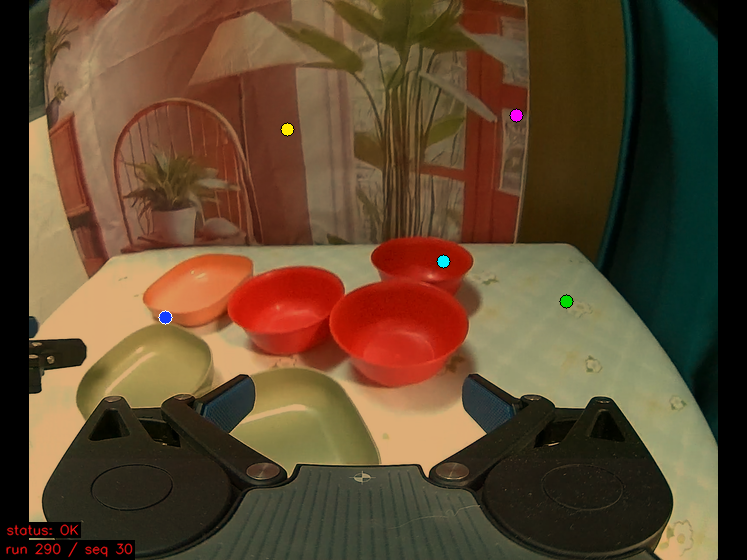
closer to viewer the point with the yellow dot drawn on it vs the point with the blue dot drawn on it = the point with the blue dot drawn on it
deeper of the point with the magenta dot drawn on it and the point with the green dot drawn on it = the point with the magenta dot drawn on it
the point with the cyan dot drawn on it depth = 39.7 centimeters
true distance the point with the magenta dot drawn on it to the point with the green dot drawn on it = 31.7 centimeters
